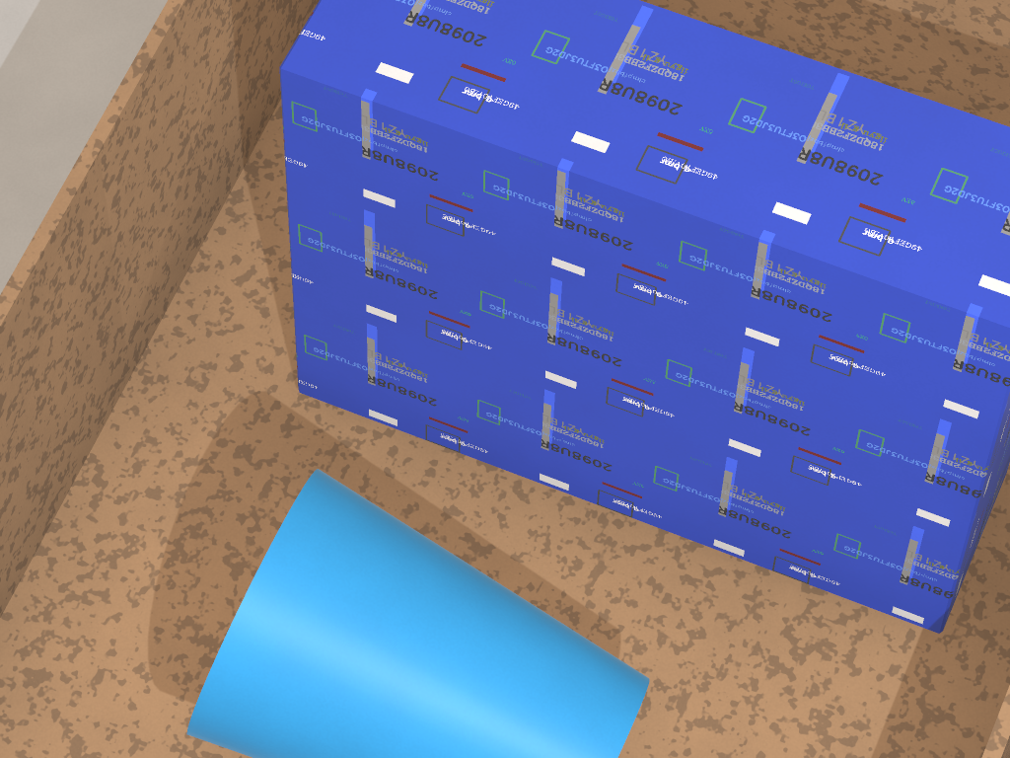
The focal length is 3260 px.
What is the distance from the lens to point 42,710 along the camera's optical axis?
0.97 metres

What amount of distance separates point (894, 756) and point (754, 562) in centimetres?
7.2

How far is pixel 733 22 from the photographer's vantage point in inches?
41.09

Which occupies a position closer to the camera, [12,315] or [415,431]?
[12,315]

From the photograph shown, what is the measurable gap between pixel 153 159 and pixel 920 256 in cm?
24.8

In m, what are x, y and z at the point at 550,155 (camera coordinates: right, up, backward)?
(0.012, 0.059, -0.863)

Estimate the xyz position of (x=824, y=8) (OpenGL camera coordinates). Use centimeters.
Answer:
(10.0, 11.6, -101.6)

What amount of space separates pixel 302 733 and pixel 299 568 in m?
0.05

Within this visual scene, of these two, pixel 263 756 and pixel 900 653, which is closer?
pixel 263 756

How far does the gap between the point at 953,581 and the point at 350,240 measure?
200 millimetres

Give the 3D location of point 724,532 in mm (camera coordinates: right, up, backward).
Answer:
(66, -46, -975)

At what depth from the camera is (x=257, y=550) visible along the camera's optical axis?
0.99 meters

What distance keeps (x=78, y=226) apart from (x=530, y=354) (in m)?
0.14

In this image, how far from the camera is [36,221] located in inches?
41.48

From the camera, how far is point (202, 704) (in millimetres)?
884

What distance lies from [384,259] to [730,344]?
0.11m

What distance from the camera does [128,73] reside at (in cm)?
93.6

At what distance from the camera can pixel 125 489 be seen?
100.5cm

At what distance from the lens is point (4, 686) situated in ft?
3.20

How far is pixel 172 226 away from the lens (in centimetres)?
101.0
